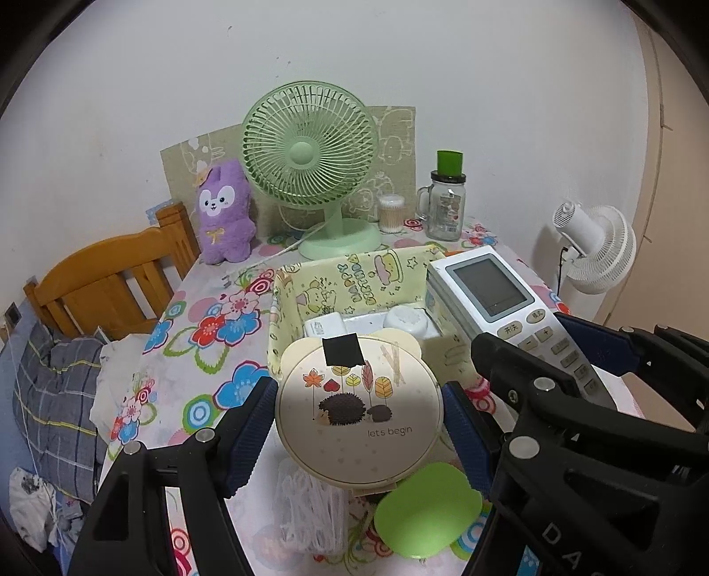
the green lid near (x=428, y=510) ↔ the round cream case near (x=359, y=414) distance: 6.0 in.
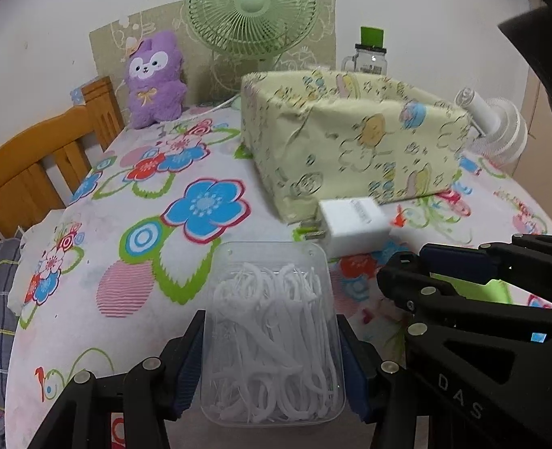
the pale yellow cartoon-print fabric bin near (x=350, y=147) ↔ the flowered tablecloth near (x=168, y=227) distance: 6.4 in.
